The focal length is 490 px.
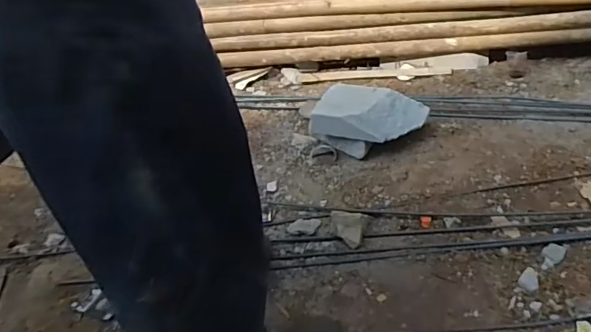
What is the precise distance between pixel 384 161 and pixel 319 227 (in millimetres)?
292

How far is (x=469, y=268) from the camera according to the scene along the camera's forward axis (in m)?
1.10

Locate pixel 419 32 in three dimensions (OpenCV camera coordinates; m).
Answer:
(0.475, -0.508, 1.772)

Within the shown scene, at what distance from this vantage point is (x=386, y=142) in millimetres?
1441

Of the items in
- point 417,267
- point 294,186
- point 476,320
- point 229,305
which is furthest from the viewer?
point 294,186

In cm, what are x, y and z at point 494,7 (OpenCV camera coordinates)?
(72.8, -57.9, 165.1)

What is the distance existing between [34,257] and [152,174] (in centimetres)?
116.1

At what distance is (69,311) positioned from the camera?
1349mm

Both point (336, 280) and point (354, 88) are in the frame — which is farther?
point (354, 88)

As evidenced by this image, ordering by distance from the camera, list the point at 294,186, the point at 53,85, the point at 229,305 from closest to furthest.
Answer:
the point at 53,85
the point at 229,305
the point at 294,186

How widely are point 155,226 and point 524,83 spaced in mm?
1411

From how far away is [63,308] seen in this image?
1357 mm

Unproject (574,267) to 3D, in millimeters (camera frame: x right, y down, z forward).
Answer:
(625, 228, 1041)

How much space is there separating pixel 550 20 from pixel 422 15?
467mm

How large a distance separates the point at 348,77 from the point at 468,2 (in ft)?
1.79

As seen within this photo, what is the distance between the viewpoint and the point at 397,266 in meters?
1.17

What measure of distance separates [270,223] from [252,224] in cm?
64.4

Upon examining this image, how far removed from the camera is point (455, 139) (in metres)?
1.46

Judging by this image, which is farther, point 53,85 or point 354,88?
point 354,88

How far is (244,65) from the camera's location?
6.536 feet

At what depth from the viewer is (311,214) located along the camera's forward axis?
1378 mm

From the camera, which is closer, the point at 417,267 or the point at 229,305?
the point at 229,305

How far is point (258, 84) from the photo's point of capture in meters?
1.98
